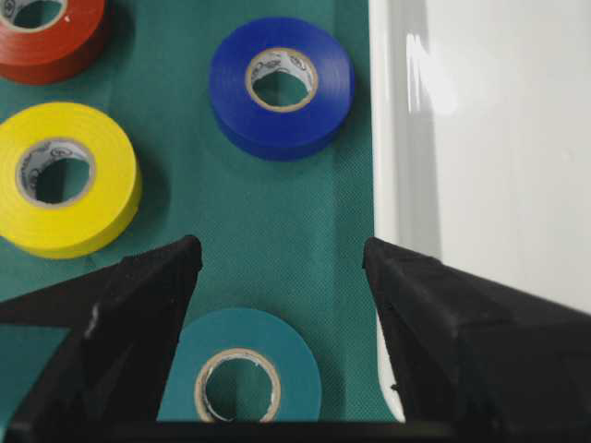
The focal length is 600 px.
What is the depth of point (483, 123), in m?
0.32
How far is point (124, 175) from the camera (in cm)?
28.3
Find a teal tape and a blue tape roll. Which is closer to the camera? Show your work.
Teal tape: at (28, 346), depth ≈ 8.2 cm
Blue tape roll: at (270, 134), depth ≈ 29.6 cm
Comparison: 8.2 < 29.6
Answer: teal tape
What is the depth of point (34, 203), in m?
0.28
